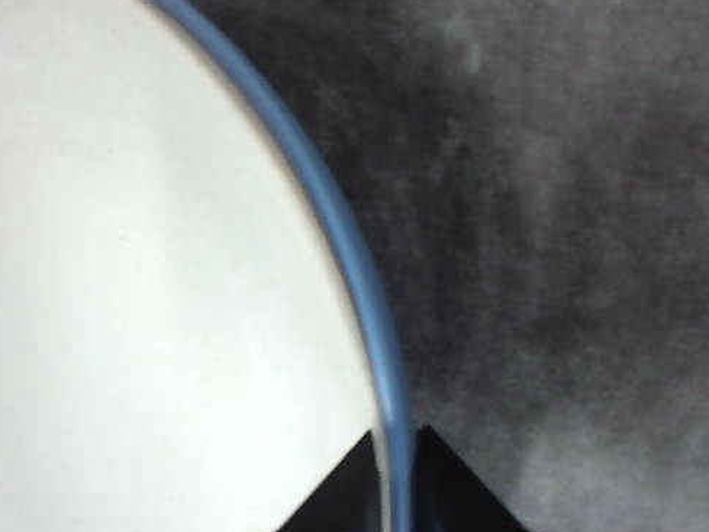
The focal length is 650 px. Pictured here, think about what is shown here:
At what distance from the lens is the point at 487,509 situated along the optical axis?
88 mm

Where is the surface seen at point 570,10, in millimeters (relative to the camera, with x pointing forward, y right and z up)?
(107, 35, 42)

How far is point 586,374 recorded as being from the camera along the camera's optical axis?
0.119 meters

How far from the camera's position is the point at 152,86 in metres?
0.142

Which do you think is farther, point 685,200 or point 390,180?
point 390,180

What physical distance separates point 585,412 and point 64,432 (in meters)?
0.146

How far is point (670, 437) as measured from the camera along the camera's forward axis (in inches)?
4.47

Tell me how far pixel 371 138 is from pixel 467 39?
2.6 cm

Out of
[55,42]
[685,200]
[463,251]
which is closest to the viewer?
[685,200]

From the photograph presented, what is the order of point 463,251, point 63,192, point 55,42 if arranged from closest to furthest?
point 463,251 < point 55,42 < point 63,192

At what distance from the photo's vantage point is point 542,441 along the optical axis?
12.7cm

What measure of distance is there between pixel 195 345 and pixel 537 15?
107mm

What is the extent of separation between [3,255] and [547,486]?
15.5 cm

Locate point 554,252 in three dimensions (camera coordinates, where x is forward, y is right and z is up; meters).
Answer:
(0.117, 0.036, 0.002)

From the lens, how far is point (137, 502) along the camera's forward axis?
0.183m

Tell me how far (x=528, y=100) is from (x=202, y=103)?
0.065 m

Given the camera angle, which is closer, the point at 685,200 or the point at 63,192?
the point at 685,200

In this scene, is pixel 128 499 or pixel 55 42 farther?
pixel 128 499

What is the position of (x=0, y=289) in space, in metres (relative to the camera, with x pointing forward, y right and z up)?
(0.192, -0.099, -0.007)

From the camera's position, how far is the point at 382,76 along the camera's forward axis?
0.417ft

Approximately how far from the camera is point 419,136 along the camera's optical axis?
0.126 meters

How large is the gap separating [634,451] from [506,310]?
0.115ft

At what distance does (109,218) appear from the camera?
0.167 metres
